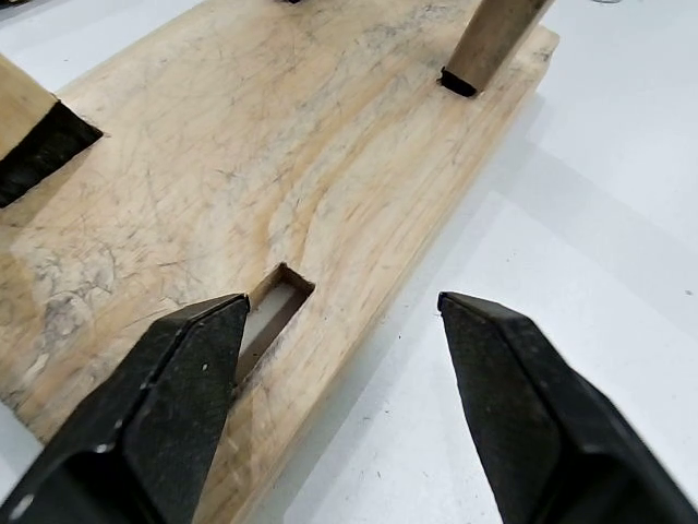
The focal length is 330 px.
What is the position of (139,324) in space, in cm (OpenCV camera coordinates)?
(-6.2, 1.3, 9.9)

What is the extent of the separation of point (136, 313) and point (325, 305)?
0.057 metres

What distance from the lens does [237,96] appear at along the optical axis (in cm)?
13.7

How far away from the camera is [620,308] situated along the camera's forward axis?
0.132 metres

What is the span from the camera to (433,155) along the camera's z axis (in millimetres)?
131

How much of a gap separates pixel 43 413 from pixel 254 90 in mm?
133

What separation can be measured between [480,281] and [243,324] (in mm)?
92

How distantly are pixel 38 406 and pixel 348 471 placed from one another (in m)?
0.088

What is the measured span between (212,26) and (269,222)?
0.361 feet

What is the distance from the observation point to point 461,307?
8.8cm

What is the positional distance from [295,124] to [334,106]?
0.77 inches

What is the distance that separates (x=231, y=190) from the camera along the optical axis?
11.9cm

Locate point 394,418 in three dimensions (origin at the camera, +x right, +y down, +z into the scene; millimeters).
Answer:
(16, 45, 110)

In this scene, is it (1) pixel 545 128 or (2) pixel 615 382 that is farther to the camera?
(1) pixel 545 128

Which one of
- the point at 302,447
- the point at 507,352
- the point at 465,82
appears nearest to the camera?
the point at 507,352

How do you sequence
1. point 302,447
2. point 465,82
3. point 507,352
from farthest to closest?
point 465,82 > point 302,447 > point 507,352

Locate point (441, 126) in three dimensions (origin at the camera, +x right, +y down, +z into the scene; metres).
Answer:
(0.039, -0.064, 0.137)

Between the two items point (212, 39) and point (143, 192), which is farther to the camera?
point (212, 39)

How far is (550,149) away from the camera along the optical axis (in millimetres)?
163

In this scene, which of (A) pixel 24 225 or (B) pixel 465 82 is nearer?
(A) pixel 24 225

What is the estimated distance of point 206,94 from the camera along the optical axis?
0.136 meters

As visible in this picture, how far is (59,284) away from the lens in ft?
0.335

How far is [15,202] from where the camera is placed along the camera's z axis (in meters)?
0.114
